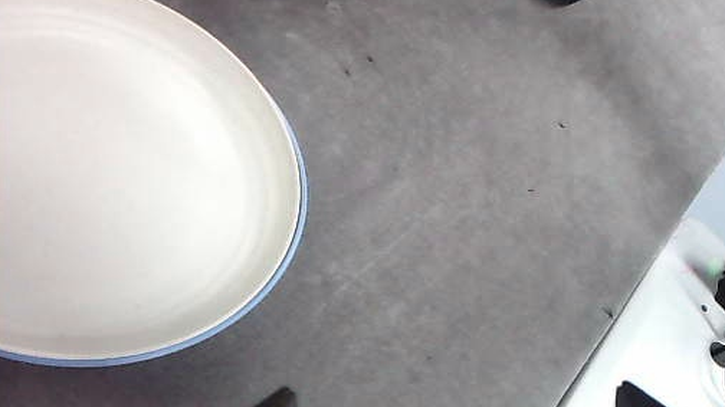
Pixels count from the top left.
What's the left-right separation from the fingertips to the white plate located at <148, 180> in m? No need to be exact. Just the number. Positive means right.
-0.16
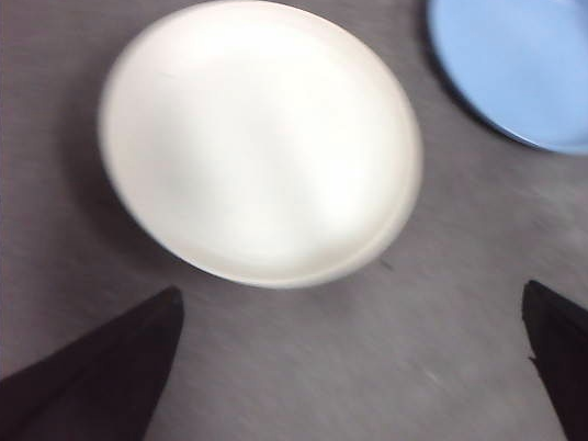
What's the left-right separation from the fingertips to the white plate located at <260, 136> in m? No need to be exact. Just the number. Count right as positive.
-0.07
